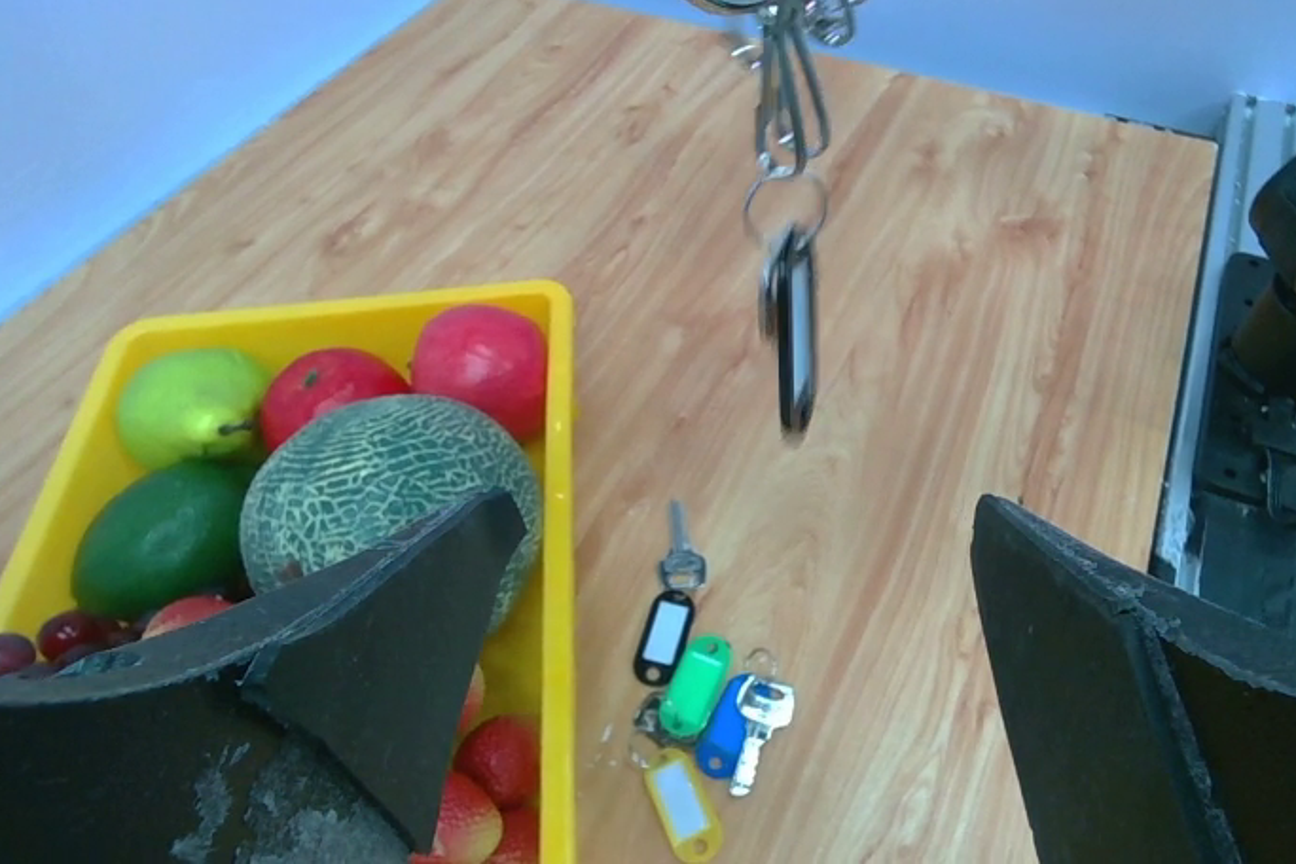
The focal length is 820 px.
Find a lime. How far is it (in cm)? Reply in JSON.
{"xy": [188, 400], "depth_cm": 39.0}
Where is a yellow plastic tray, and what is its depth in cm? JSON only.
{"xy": [558, 429], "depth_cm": 39.4}
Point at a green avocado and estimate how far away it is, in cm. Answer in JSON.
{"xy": [160, 533], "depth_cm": 36.5}
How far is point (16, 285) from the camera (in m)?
0.552
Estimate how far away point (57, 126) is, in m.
0.546
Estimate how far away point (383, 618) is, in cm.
9.9
